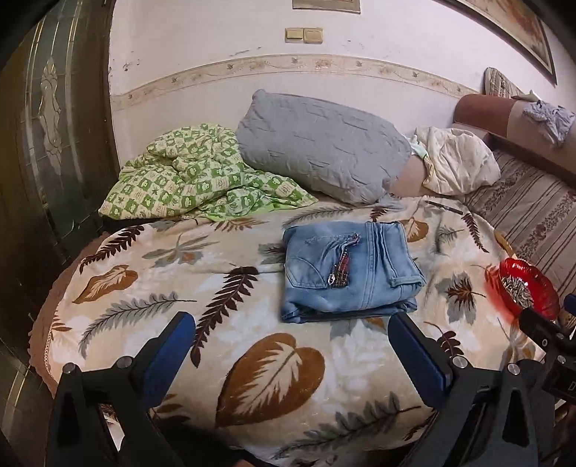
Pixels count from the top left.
nearer of pixel (385, 78) and pixel (285, 420)	pixel (285, 420)
pixel (137, 343) depth	0.260 metres
sensor-to-pixel (220, 401) distance	0.210 metres
pixel (262, 261) camera range	0.449 metres
sensor-to-pixel (210, 204) distance	0.624 metres
